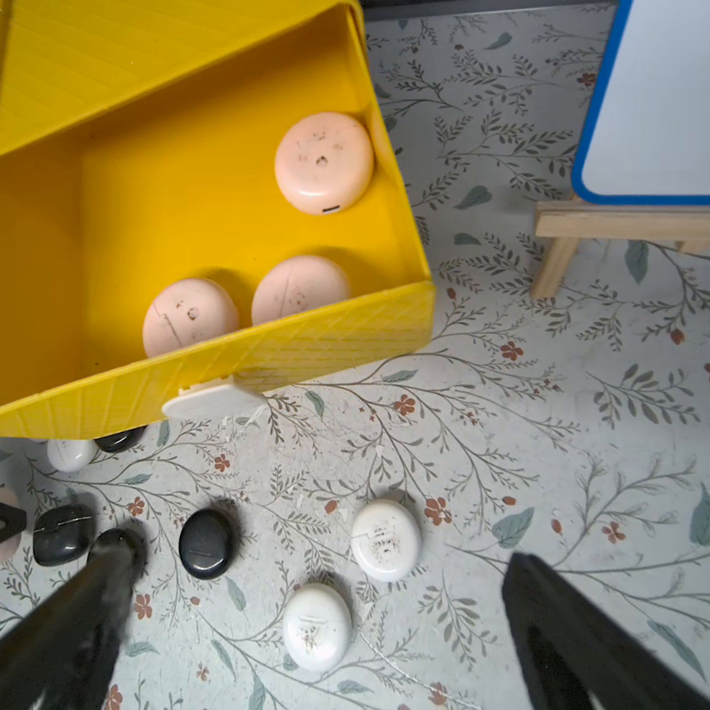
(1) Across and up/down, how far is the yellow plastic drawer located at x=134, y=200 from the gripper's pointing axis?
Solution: 11.3 cm left, 5.5 cm up
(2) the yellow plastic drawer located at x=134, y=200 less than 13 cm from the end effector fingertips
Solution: No
